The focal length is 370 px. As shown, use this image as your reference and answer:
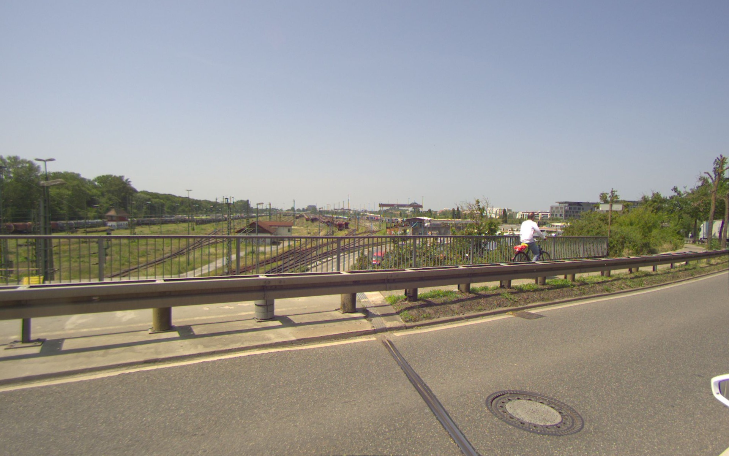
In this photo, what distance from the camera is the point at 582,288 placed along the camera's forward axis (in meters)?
8.94

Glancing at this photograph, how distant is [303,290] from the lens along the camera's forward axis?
5.39 metres

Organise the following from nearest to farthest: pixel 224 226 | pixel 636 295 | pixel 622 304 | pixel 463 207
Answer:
pixel 622 304 → pixel 636 295 → pixel 463 207 → pixel 224 226

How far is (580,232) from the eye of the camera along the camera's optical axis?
51.3ft

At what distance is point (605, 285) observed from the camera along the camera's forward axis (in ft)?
30.9

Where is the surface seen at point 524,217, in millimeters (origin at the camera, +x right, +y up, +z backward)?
(4410, 356, -10481)

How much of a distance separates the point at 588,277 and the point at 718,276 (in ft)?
20.6

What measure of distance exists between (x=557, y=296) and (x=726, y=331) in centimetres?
280

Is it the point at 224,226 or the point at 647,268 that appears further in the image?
the point at 224,226

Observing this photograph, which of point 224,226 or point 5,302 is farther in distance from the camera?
point 224,226

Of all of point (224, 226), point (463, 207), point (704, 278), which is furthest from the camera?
point (224, 226)

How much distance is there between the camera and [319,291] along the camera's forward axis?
5595 millimetres

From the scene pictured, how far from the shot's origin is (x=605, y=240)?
1795cm

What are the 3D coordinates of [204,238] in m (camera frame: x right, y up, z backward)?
(-3.26, -0.14, -7.48)

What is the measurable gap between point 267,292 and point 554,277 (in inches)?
300

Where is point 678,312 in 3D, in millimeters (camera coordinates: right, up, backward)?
(5793, -1466, -6961)

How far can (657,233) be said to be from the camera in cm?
3283

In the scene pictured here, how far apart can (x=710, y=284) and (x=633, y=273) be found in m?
1.96

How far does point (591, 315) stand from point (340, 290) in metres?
4.57

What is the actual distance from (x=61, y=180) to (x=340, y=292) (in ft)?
46.9

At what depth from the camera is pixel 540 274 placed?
29.2ft

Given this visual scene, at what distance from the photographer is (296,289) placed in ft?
17.7
